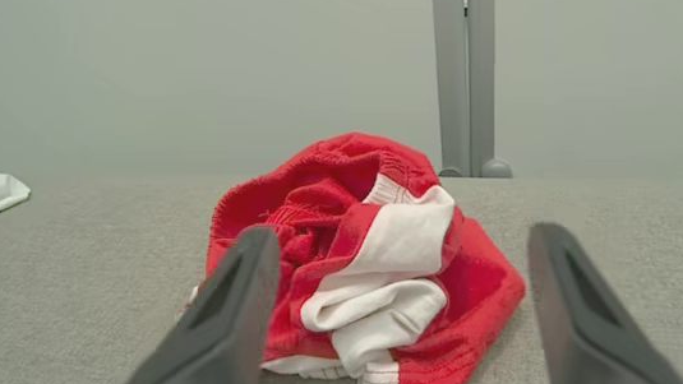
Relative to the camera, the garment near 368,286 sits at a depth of 0.279 meters.
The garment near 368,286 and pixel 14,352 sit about 0.208 meters from each other.
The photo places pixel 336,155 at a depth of 0.347 meters.
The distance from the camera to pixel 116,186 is 0.563 meters.
